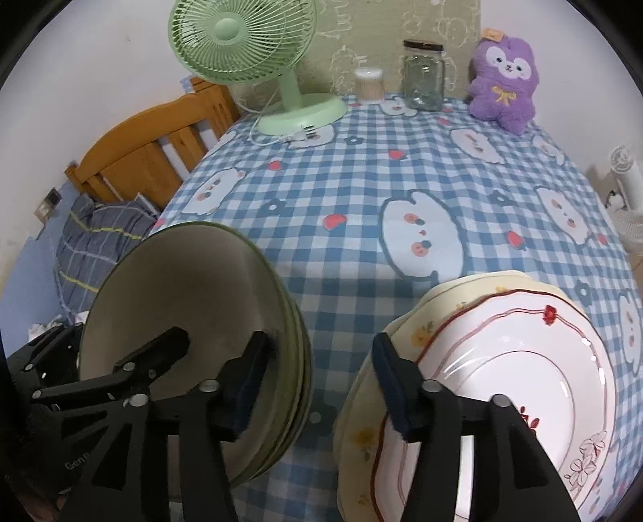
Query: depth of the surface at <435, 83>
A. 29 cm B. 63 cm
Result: A
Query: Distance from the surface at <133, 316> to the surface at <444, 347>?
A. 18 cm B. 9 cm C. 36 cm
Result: A
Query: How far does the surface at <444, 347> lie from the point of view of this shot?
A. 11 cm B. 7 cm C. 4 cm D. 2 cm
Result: A
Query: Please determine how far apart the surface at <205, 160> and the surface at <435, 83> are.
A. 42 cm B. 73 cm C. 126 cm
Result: A
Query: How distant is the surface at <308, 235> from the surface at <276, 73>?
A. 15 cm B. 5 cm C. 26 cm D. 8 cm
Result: C
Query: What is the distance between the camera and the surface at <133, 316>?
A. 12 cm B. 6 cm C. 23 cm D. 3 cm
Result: A
